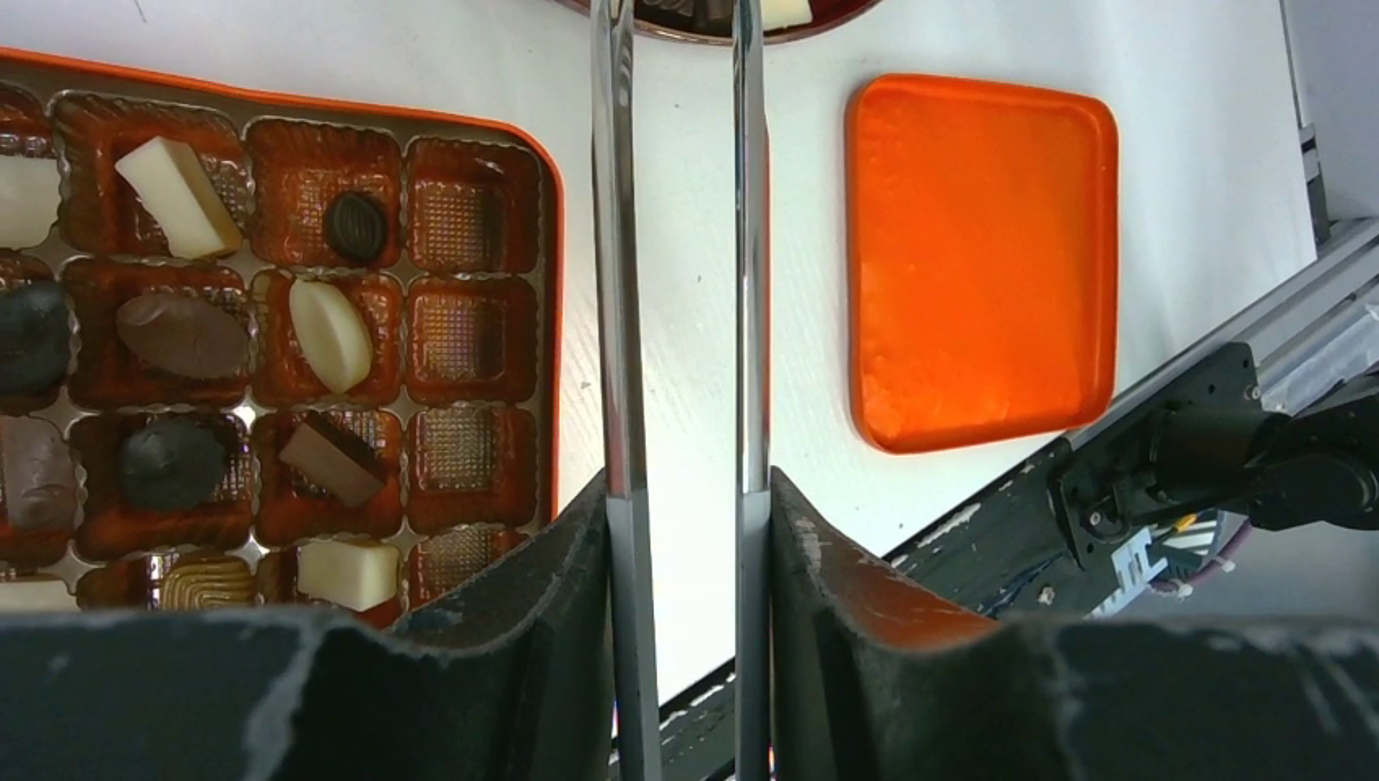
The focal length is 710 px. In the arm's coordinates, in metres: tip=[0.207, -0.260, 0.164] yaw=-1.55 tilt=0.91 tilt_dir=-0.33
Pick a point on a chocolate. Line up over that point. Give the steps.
Chocolate: pixel (174, 451)
Spot straight below the gripper: (543, 422)
Error right in the picture ≈ -0.120 m
Error up in the picture ≈ -0.002 m
Picture right, in the arm's axes = (cos(yaw), sin(yaw)) = (cos(-1.55), sin(-1.55)) = (0.021, -1.000)
Picture up, in the arm's axes = (-sin(yaw), cos(yaw)) = (1.000, 0.021)
Move = error right * picture right + error up * picture up = -0.120 * (0.021, -1.000) + (-0.002) * (1.000, 0.021) = (-0.005, 0.120) m
Target = tip + move = (0.207, -0.260) + (-0.005, 0.120) = (0.202, -0.140) m
Distance to move = sqrt((-0.005)^2 + 0.120^2) = 0.120 m
Lined up already (within 0.02 m)? 0.120 >= 0.02, so no
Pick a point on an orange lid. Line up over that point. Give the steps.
Orange lid: pixel (979, 155)
Spot straight below the gripper: (543, 422)
Error right in the picture ≈ 0.232 m
Error up in the picture ≈ 0.132 m
Picture right, in the arm's axes = (cos(yaw), sin(yaw)) = (cos(-1.55), sin(-1.55)) = (0.021, -1.000)
Picture up, in the arm's axes = (-sin(yaw), cos(yaw)) = (1.000, 0.021)
Move = error right * picture right + error up * picture up = 0.232 * (0.021, -1.000) + 0.132 * (1.000, 0.021) = (0.137, -0.229) m
Target = tip + move = (0.207, -0.260) + (0.137, -0.229) = (0.344, -0.489) m
Distance to move = sqrt(0.137^2 + (-0.229)^2) = 0.267 m
Lined up already (within 0.02 m)? 0.267 >= 0.02, so no
